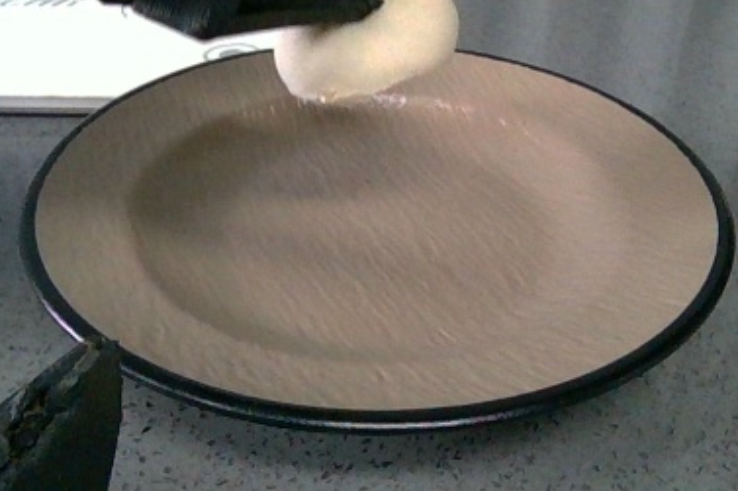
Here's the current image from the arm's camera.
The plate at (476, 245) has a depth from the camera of 27.8 cm.
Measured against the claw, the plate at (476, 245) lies right.
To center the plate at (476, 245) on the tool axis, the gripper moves 3.4 cm to the right and 8.8 cm down.
